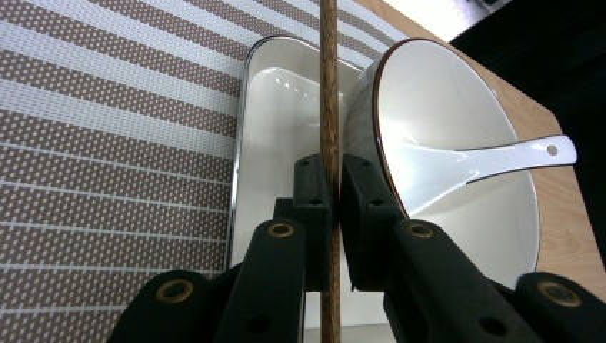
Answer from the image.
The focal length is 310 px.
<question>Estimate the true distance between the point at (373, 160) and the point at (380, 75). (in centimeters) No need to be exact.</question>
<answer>4 cm</answer>
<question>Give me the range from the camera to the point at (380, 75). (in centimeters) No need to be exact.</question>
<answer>11 cm</answer>
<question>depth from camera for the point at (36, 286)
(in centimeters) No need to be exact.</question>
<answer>10 cm</answer>
